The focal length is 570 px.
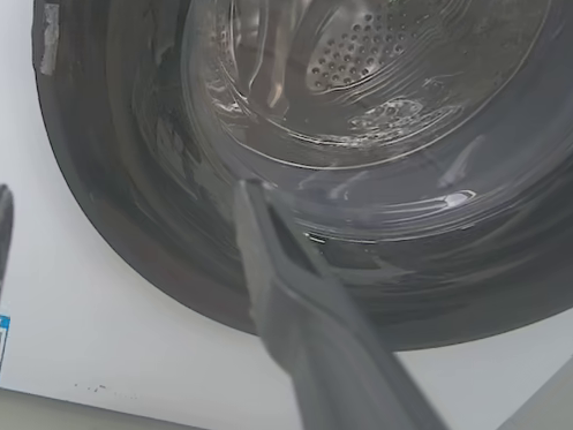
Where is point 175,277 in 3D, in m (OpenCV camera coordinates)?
(-0.092, 0.053, 0.472)

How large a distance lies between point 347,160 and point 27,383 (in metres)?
0.416

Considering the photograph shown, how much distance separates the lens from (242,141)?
18.57 inches

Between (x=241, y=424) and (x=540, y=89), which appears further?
(x=241, y=424)

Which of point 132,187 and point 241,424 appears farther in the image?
point 241,424

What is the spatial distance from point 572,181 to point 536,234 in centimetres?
4.9

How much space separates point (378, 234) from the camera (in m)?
0.514

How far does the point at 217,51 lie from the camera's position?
0.425m

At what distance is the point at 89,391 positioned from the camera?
614 mm

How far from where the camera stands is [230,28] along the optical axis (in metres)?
0.419

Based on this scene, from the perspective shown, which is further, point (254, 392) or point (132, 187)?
point (254, 392)

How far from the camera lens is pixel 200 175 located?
44.5 cm

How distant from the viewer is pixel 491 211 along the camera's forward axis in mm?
511

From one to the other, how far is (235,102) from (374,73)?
114 mm

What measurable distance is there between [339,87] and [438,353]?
302mm

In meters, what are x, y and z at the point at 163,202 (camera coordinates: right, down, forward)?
(-0.095, -0.009, 0.437)

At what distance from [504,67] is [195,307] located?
0.314 m

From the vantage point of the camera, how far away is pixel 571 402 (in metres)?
1.010

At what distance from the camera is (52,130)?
0.376 metres

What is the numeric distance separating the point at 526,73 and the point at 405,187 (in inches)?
4.95

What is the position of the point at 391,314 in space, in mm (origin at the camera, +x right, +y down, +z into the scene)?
(85, 83, 529)
